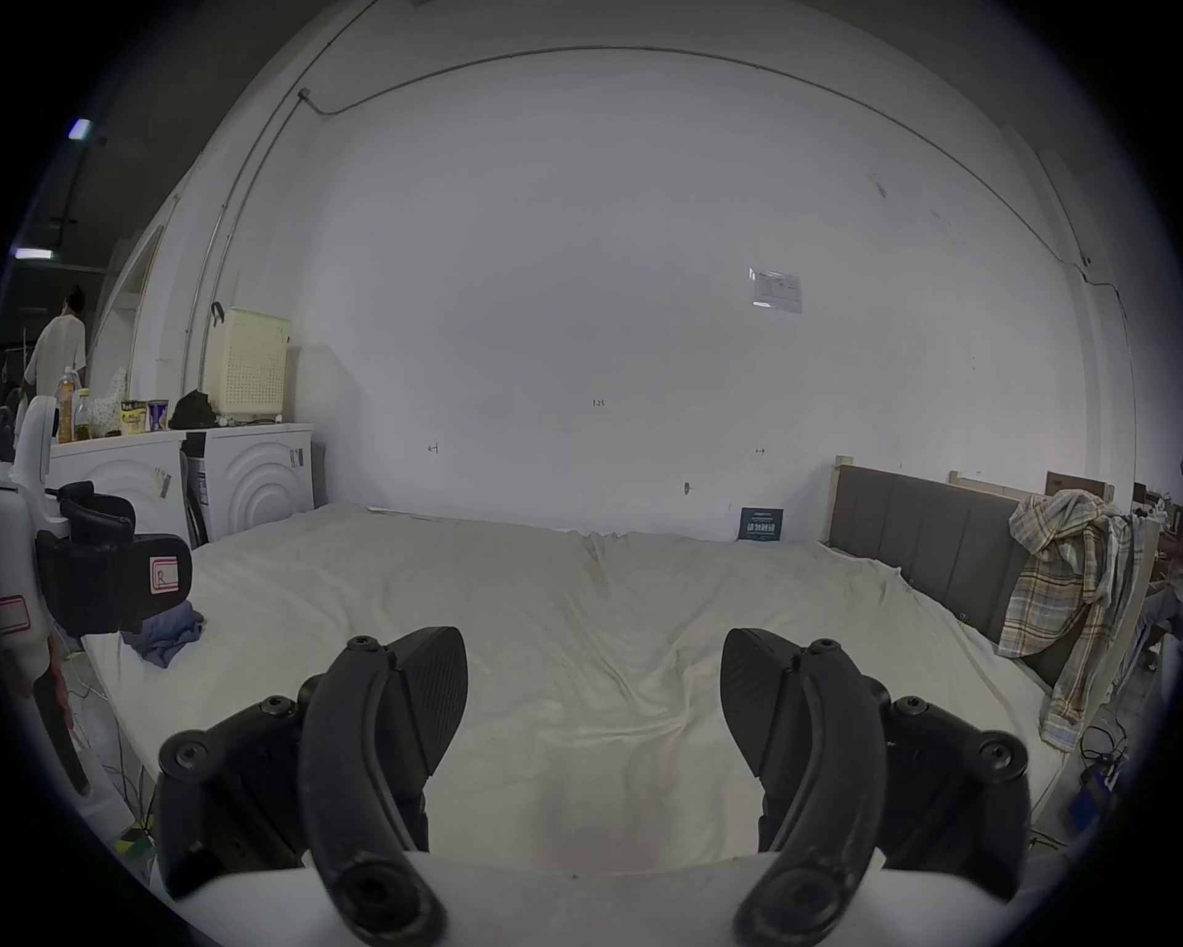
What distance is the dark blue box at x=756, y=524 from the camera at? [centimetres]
Looks like 123.0 cm.
